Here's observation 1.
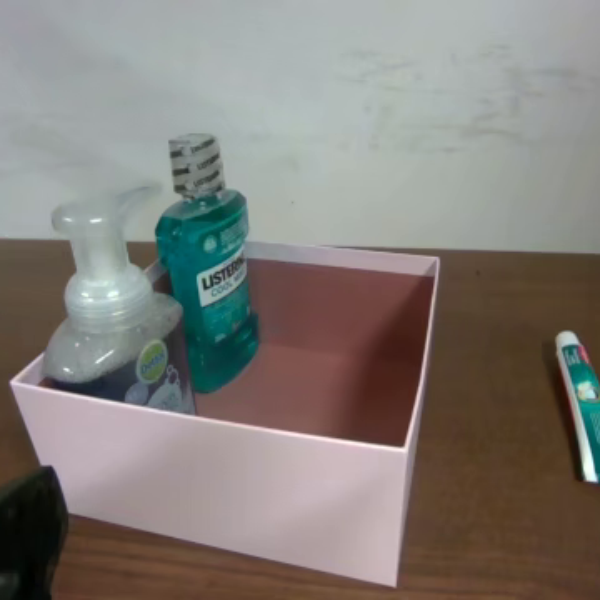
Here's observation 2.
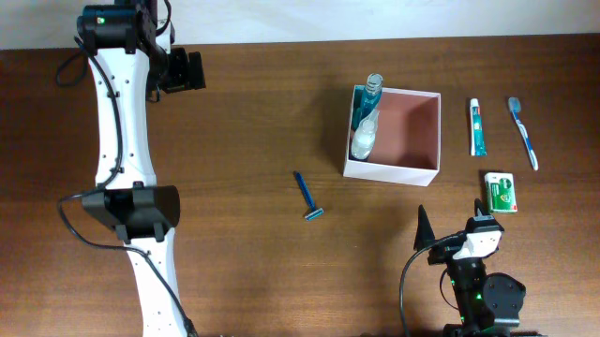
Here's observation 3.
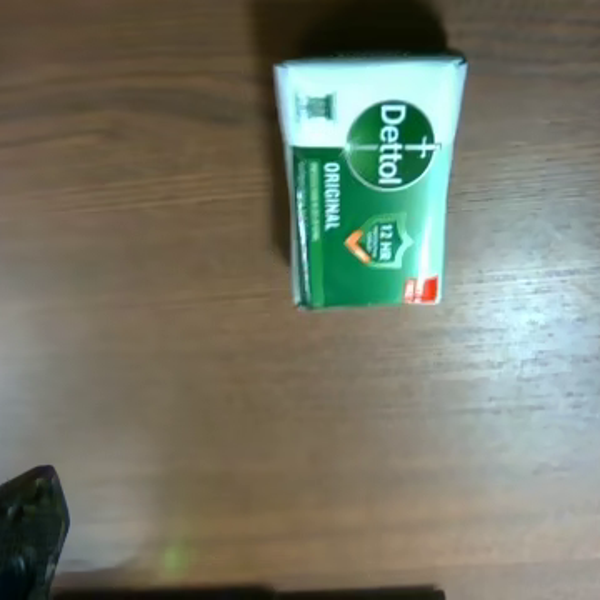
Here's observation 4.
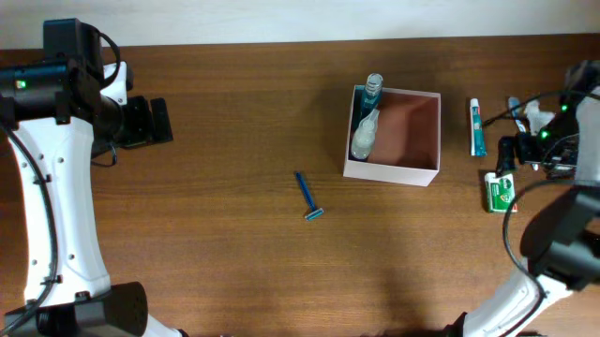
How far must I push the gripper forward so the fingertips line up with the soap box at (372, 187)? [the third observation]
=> 97 mm
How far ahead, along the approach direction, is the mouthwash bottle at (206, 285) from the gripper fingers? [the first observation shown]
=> 253 mm
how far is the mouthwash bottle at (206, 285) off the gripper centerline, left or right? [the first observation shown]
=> left: 79 mm
